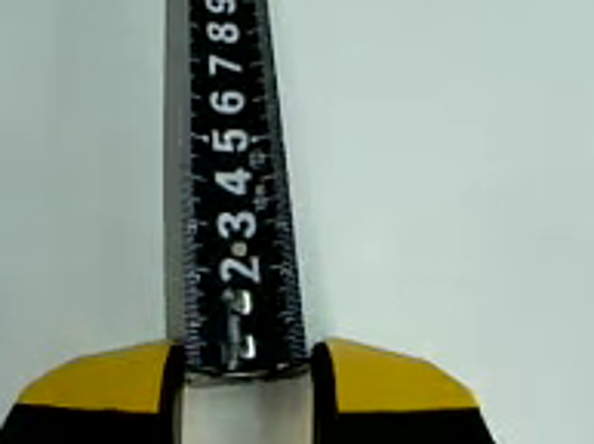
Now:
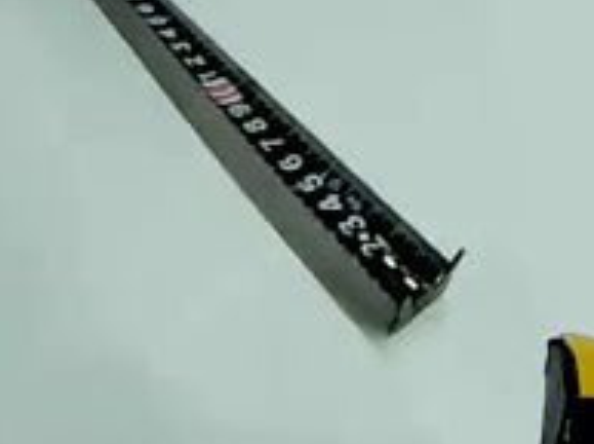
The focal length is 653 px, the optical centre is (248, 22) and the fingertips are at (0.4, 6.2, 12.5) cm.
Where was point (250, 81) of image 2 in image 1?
out of view
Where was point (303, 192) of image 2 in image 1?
[210, 141]
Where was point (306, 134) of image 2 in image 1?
[269, 76]
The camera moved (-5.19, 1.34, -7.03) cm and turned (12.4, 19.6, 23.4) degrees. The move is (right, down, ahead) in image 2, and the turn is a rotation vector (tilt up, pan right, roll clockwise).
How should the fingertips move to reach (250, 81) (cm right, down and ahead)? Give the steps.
Same point in image 1: out of view, so can't triangulate
Depth ≈ 23.6 cm
Right of the camera = (x - centre x) × depth / focal length = (250 - 248) × 23.6 / 653 = 0.1 cm
Down from the camera = (y - centre y) × depth / focal length = (81 - 22) × 23.6 / 653 = 2.1 cm
Offset = (right, down, depth) - fingertips = (0.1, 2.1, 23.6) - (0.4, 6.2, 12.5) = (-0.3, -4.1, 11.1) cm
Between the fingers? no
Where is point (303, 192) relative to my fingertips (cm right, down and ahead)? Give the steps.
Same point in image 1: (210, 141)
Lens distortion: small
Corrected for the turn = (210, 141) rotated by (-12.4, -19.6, -23.4) degrees = (58, 363)
Shift in x = 58 - 303 = -245 px
Pixels from centre = 58 - 248 = -190 px
Depth = (focal length × move right - pixels from centre × move ahead) / shift = (653 × (-5.19) - (-190) × (-7.03)) / (-245) = (-3389.07 - 1335.7) / (-245) = -4724.77 / (-245) = 19.3 cm
Right of the camera = (x - centre x) × depth / focal length = (303 - 248) × 19.3 / 653 = 1.6 cm
Down from the camera = (y - centre y) × depth / focal length = (192 - 22) × 19.3 / 653 = 5.0 cm
Offset = (right, down, depth) - fingertips = (1.6, 5.0, 19.3) - (0.4, 6.2, 12.5) = (1.2, -1.2, 6.8) cm
Between the fingers? no
